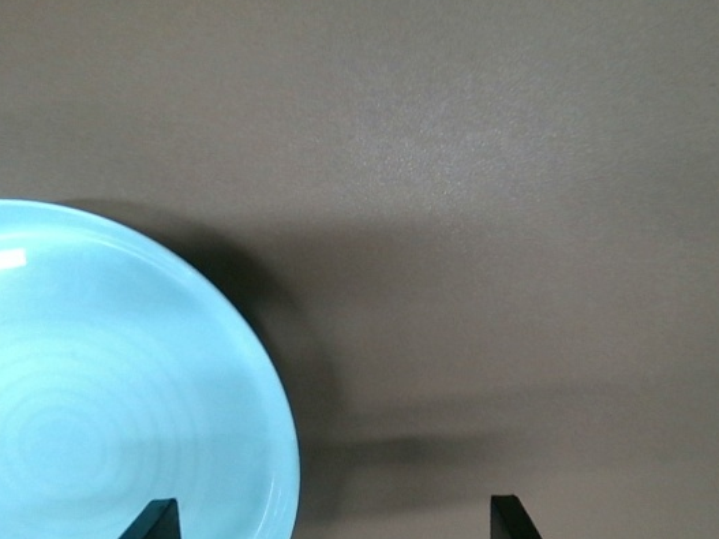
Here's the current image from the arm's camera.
Operator: how much left or right till im lined up with the pale blue plate at 101,386
(Unit: m) No need to be exact.
Robot: left 0.09
Operator: Tell me how much farther the gripper must advance to line up with the pale blue plate at 101,386. (Unit: m) No need to be exact.
Robot: 0.03
Operator: For the tool to point directly at the pale blue plate at 101,386, does it move up or down in the camera picture?
Robot: up
